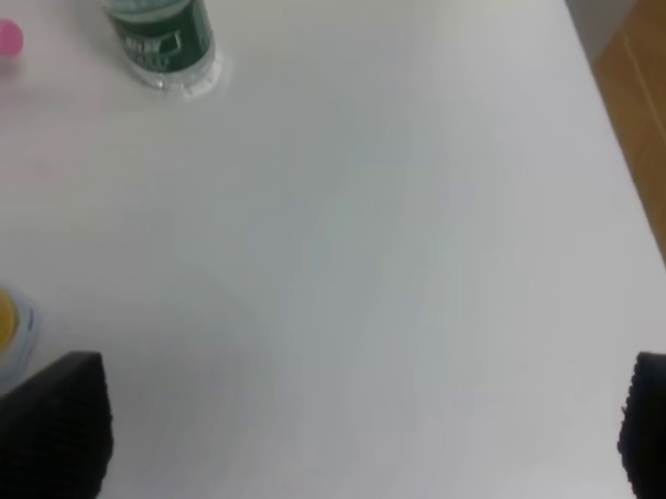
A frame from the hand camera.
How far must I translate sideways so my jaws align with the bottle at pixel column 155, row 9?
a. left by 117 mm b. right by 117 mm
a. left by 117 mm
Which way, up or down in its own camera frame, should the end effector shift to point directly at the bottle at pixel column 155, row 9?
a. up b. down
a. up
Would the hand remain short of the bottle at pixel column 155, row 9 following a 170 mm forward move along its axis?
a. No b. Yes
b. Yes
